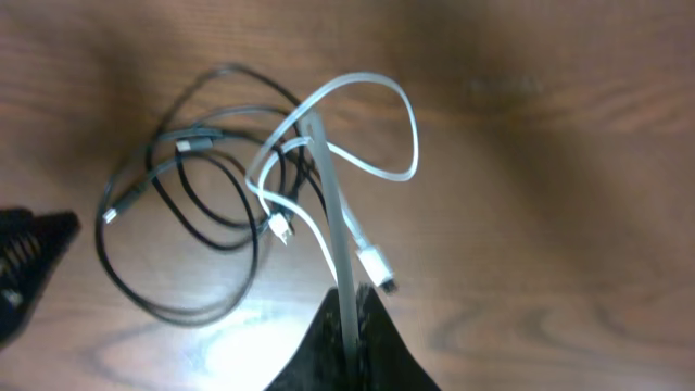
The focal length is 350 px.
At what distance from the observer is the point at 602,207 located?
0.363 m

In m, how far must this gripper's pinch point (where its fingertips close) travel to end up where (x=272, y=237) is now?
0.254

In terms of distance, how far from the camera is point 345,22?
0.348m

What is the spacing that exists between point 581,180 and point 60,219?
451 millimetres

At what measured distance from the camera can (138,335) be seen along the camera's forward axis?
32.8 cm

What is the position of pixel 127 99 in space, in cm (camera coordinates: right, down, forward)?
(-20.5, -8.9, 33.1)

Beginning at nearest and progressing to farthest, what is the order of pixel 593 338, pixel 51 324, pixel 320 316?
pixel 320 316 < pixel 51 324 < pixel 593 338

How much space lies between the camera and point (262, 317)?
1.104ft

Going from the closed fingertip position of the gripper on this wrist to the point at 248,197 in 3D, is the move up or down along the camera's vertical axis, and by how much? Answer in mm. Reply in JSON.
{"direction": "up", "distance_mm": 32}

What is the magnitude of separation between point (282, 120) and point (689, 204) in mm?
433

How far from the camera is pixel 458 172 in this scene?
13.90 inches

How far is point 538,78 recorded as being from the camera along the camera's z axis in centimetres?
36.1

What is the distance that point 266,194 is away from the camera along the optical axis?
0.339m

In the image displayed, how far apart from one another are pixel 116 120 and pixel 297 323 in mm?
258

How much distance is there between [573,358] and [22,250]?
0.469 m

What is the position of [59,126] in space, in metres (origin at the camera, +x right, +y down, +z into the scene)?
(-0.267, -0.063, 0.326)

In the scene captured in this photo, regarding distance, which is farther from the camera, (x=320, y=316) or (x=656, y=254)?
(x=656, y=254)

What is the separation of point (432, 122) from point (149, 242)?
29.7 cm

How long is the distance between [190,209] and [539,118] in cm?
35.9

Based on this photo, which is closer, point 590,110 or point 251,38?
point 251,38

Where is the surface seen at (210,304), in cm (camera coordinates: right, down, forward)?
(-12.7, 10.5, 33.3)

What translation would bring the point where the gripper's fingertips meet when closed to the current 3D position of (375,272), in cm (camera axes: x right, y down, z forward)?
(3.0, 4.2, 25.0)

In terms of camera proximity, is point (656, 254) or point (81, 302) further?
point (656, 254)

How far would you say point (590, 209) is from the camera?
0.362 metres

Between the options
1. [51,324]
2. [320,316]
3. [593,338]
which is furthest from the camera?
[593,338]

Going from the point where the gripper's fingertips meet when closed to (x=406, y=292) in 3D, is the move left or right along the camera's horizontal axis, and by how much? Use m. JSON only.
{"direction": "right", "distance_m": 0.062}

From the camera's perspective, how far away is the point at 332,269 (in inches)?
13.43
